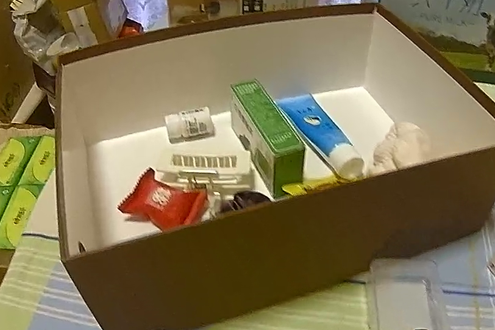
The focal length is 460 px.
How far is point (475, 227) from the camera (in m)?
0.397
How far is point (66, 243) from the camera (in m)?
0.240
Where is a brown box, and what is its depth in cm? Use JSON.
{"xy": [303, 260], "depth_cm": 31.7}
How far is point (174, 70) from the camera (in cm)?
43.1
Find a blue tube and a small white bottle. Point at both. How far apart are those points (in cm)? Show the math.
Blue tube: pixel (319, 132), depth ≈ 46.6 cm
Small white bottle: pixel (189, 126), depth ≈ 45.2 cm
Difference in the image plane ≈ 13.4 cm
Depth difference = 46.6 - 45.2 = 1.4 cm
Total distance = √(difference in the image plane² + depth difference²) = √(13.4² + 1.4²) = 13.5 cm
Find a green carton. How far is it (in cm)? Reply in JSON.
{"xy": [267, 129], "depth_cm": 39.7}
